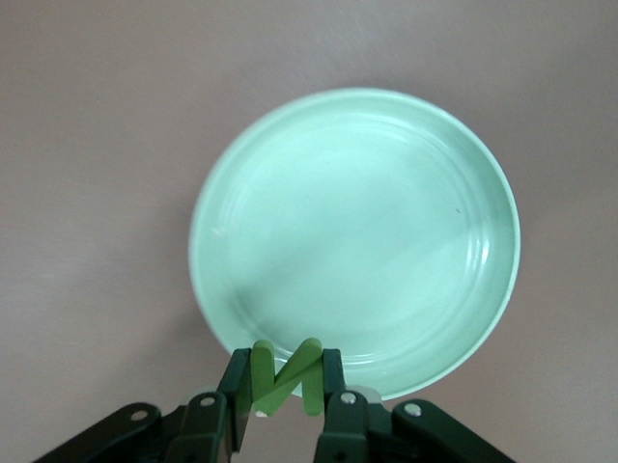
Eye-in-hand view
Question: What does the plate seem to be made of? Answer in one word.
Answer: Plastic

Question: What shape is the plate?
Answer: Round, with a raised rim

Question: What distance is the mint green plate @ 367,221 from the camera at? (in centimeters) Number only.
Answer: 24.4

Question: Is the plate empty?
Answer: Yes, there is nothing on the plate.

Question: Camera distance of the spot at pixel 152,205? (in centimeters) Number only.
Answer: 24.2

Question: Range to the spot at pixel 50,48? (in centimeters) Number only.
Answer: 21.7

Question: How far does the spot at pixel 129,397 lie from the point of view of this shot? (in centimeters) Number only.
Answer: 27.8

